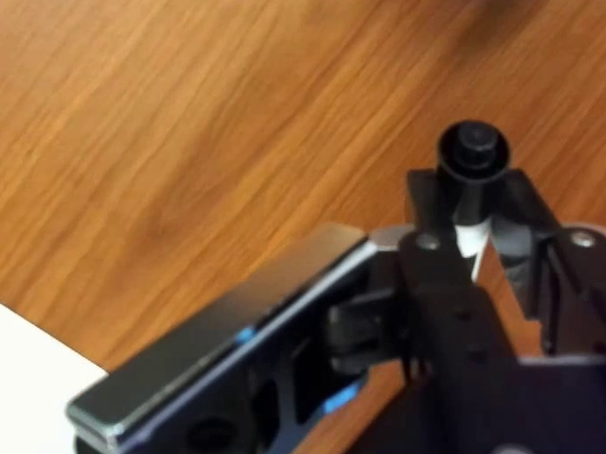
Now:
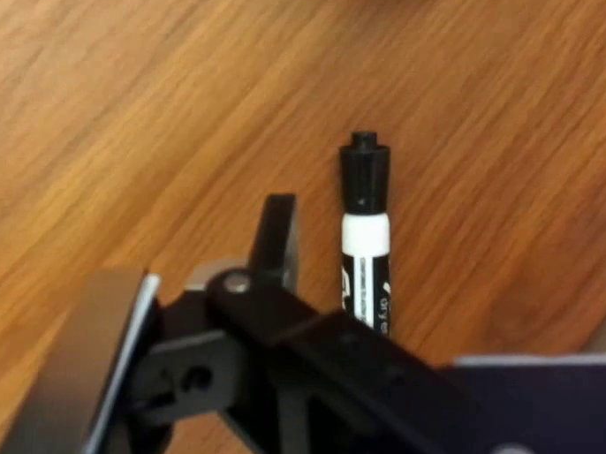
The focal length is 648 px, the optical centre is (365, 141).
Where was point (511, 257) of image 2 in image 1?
hidden
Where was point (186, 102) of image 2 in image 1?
[332, 121]
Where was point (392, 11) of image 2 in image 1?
[478, 52]
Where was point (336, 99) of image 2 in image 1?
[436, 116]
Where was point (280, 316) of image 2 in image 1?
on the gripper
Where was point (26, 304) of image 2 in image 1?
[228, 259]
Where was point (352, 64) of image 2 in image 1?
[448, 91]
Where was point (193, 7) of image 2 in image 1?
[337, 56]
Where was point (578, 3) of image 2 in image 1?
out of view
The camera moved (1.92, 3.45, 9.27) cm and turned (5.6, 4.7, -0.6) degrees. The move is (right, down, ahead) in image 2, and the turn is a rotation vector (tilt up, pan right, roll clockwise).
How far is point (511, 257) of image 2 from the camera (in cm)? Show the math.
Same point in image 1: hidden, so can't triangulate
Estimated depth ≈ 25.1 cm
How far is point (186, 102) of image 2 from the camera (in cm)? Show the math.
Same point in image 1: (332, 121)
Lens distortion: small
Corrected for the turn = (332, 121) rotated by (-5.6, -4.7, 0.6) degrees = (278, 184)
Disparity in x = 278 − 186 = 92 px
Pixels from centre = 278 − 365 = -87 px
Depth = (focal length × move right − pixels from centre × move ahead) / disparity = (648 × 1.92 − (-87) × 9.27) / 92 = (1244.16 − (-806.49)) / 92 = 2050.65 / 92 = 22.3 cm
